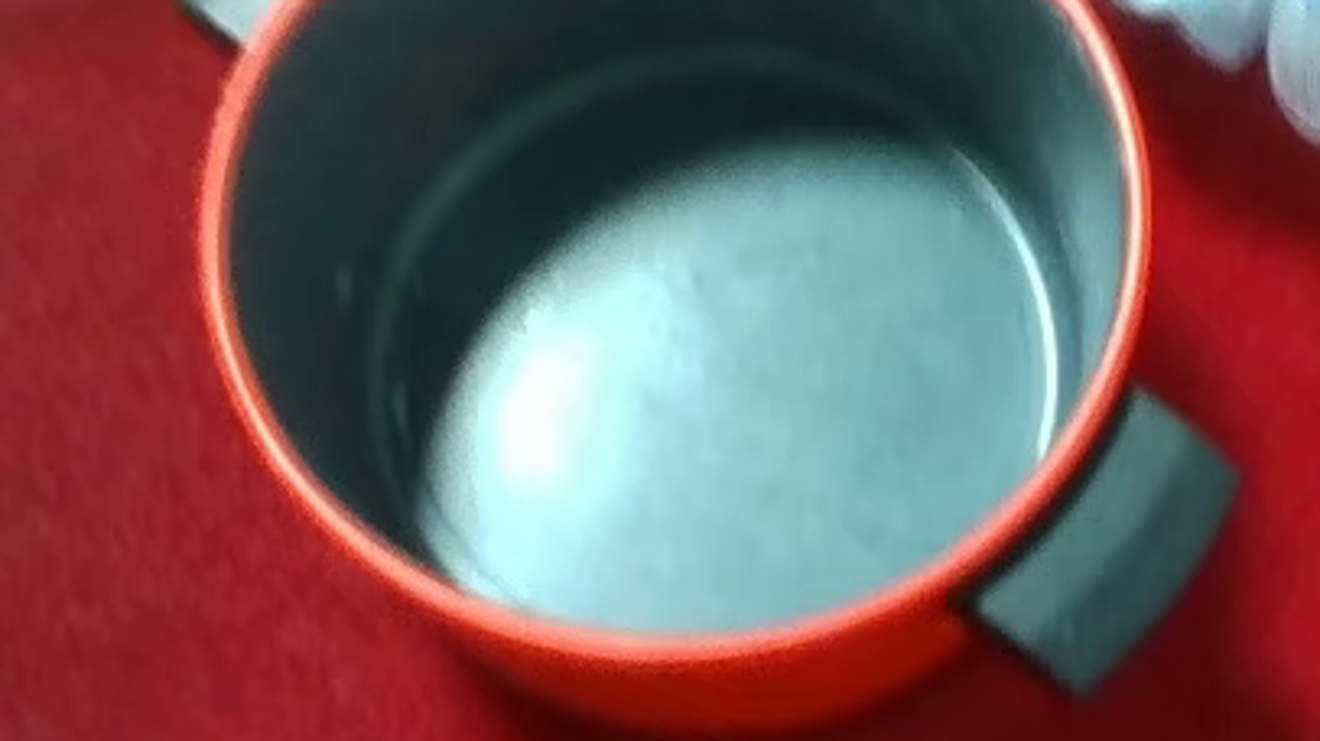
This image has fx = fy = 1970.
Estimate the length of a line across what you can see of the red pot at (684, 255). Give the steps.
Physical size ≈ 14.0 cm
Opposite edges: (208, 321), (1148, 211)
Apparent size = √((1148 - 208)² + (321 - 211)²) = 946 px
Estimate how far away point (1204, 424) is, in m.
0.366
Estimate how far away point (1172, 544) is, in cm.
29.6
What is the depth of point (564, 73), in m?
0.373
